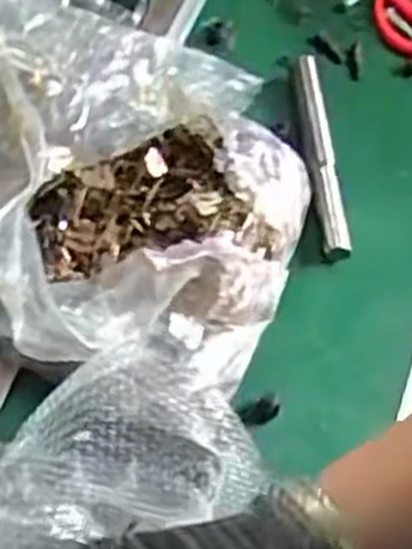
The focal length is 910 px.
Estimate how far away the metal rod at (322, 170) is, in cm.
70.0
